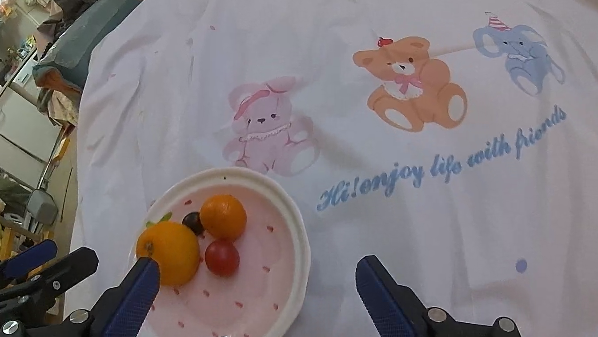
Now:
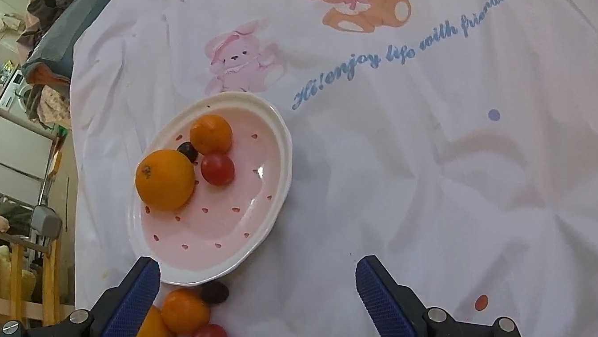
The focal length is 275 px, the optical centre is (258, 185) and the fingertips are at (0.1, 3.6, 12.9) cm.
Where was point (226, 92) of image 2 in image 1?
[247, 167]
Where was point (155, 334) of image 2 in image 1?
out of view
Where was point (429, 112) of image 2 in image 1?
[460, 250]
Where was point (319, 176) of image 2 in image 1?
[330, 296]
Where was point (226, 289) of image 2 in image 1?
out of view
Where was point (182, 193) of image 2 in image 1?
[184, 276]
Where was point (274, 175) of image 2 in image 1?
[286, 284]
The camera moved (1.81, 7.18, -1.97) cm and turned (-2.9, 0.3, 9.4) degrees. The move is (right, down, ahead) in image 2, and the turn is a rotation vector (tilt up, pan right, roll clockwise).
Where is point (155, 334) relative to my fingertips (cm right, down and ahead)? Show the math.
Match in image 1: out of view, so can't triangulate
Estimated depth ≈ 20.0 cm
Right of the camera ≈ -8.9 cm
Down from the camera ≈ 12.9 cm
Offset = (right, down, depth) − fingertips = (-8.9, 12.9, 20.0) − (0.1, 3.6, 12.9) = (-9.0, 9.3, 7.1) cm
Between the fingers? no
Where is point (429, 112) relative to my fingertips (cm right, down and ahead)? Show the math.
Match in image 1: (460, 250)
Lens distortion: too large to triangulate
Estimated depth ≈ 18.0 cm
Right of the camera ≈ 13.5 cm
Down from the camera ≈ -5.7 cm
Offset = (right, down, depth) − fingertips = (13.5, -5.7, 18.0) − (0.1, 3.6, 12.9) = (13.4, -9.3, 5.1) cm
Between the fingers? no
